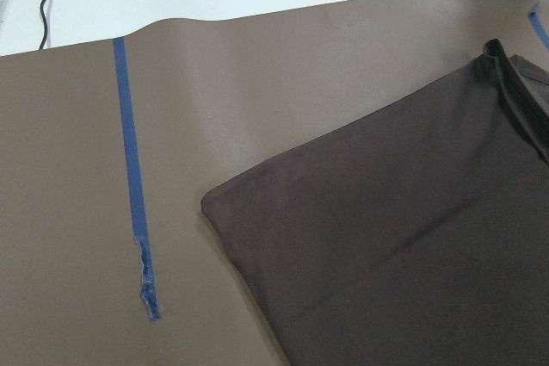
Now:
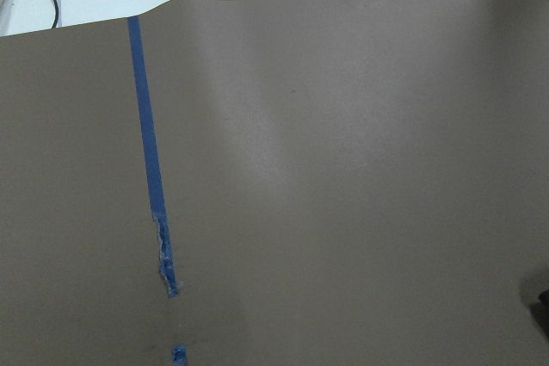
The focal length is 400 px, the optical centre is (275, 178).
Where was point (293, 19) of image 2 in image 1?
[277, 40]
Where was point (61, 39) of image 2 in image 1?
[47, 60]
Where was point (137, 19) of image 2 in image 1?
[122, 40]
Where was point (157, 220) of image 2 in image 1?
[139, 242]
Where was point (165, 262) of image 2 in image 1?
[147, 286]
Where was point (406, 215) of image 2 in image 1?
[386, 237]
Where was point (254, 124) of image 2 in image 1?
[237, 146]
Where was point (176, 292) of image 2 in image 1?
[157, 316]
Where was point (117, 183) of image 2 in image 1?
[100, 206]
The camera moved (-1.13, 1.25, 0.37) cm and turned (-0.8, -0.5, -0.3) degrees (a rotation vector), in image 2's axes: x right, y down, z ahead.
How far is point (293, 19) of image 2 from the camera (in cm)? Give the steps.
Match in image 1: (277, 40)
Lens distortion: small
With the camera's turn undone = (277, 40) rotated by (0.8, 0.5, 0.3) degrees = (281, 34)
Disparity in y = 34 - 19 = 15 px
Pixels from centre = 34 - 178 = -144 px
Depth = (focal length × move down - pixels from centre × move ahead) / disparity = (400 × 1.25 - (-144) × 0.37) / 15 = (500 - (-53.28)) / 15 = 553.28 / 15 = 36.9 cm
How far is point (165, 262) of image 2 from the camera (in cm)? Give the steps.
Match in image 1: (147, 286)
Lens distortion: small
With the camera's turn undone = (147, 286) rotated by (0.8, 0.5, 0.3) degrees = (151, 279)
Disparity in y = 279 - 262 = 17 px
Pixels from centre = 279 - 178 = 101 px
Depth = (focal length × move down - pixels from centre × move ahead) / disparity = (400 × 1.25 - 101 × 0.37) / 17 = (500 - 37.37) / 17 = 462.63 / 17 = 27.2 cm
